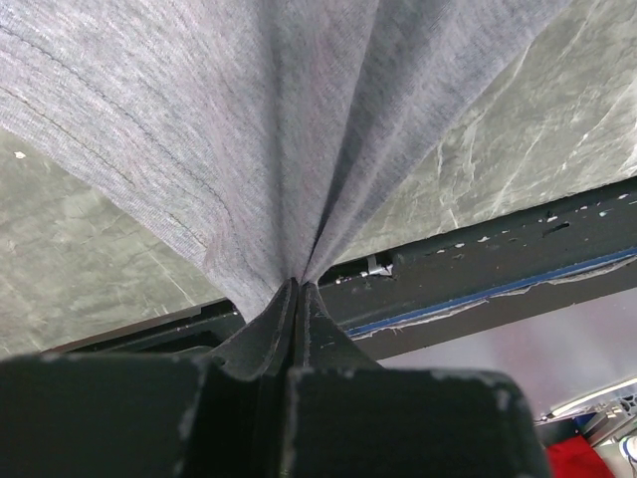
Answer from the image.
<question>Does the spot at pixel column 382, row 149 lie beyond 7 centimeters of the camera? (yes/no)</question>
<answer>Yes.</answer>
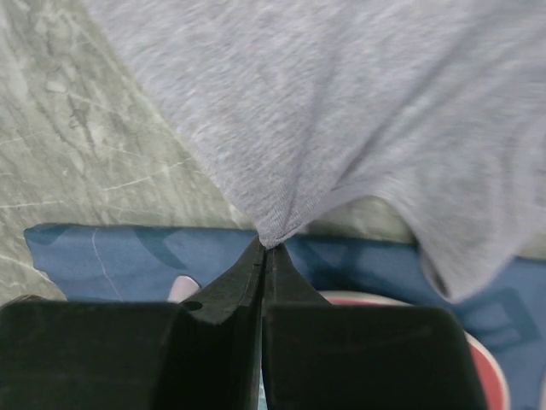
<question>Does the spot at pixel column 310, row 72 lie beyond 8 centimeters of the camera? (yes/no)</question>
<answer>Yes.</answer>
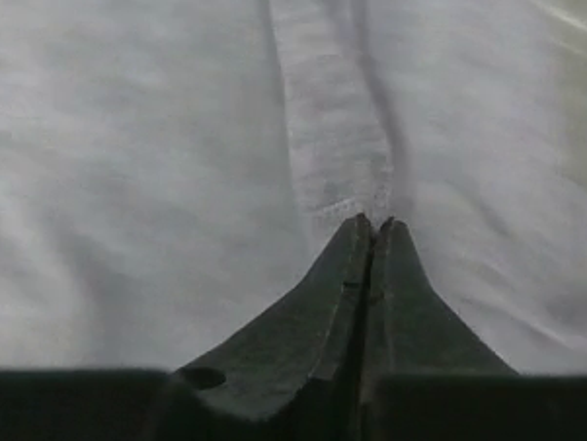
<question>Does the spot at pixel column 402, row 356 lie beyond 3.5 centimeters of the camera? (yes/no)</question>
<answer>Yes.</answer>
